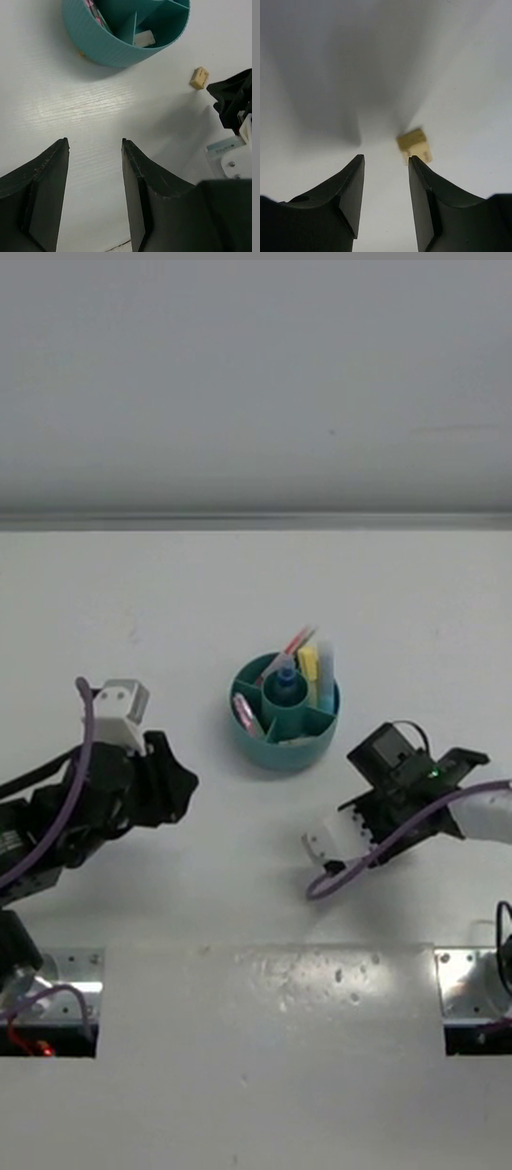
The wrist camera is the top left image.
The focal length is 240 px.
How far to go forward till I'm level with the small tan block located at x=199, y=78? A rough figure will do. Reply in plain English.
Measured along the approach axis, the fingertips are short of the small tan block located at x=199, y=78 by 22 cm.
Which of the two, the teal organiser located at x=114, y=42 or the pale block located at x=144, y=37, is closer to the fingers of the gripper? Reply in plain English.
The fingertips lie closer to one of the teal organiser located at x=114, y=42 and the pale block located at x=144, y=37: the teal organiser.
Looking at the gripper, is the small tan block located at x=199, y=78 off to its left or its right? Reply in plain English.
With the gripper as reference, the small tan block located at x=199, y=78 sits to the right.
